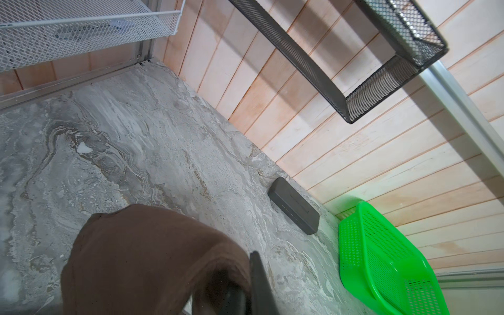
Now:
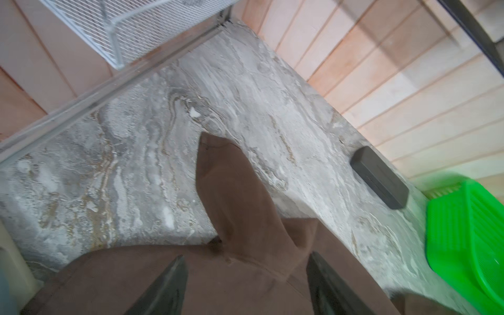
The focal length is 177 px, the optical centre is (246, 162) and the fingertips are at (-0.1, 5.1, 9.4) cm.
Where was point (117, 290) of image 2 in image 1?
out of view
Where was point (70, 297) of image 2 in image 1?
out of view
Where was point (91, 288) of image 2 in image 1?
out of view
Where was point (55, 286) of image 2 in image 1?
out of view
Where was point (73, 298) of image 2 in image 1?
out of view
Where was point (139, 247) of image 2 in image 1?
out of view
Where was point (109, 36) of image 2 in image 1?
out of view
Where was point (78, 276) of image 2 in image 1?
out of view
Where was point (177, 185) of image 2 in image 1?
[37, 238]
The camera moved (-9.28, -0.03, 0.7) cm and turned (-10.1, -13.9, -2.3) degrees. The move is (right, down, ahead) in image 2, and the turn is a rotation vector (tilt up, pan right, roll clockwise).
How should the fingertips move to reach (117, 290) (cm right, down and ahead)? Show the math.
In image 1: out of view, so can't triangulate
Estimated depth ≈ 20.8 cm
Right of the camera ≈ -15.3 cm
Down from the camera ≈ 14.1 cm
From the fingertips = (right, down, depth) - fingertips = (-15.3, 14.1, 20.8) - (-0.1, 5.1, 9.4) = (-15.2, 9.0, 11.4) cm
Between the fingers? no
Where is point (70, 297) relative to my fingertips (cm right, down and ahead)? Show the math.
In image 1: out of view, so can't triangulate
Estimated depth ≈ 19.5 cm
Right of the camera ≈ -19.5 cm
Down from the camera ≈ 14.0 cm
From the fingertips = (right, down, depth) - fingertips = (-19.5, 14.0, 19.5) - (-0.1, 5.1, 9.4) = (-19.4, 8.9, 10.1) cm
Between the fingers? no
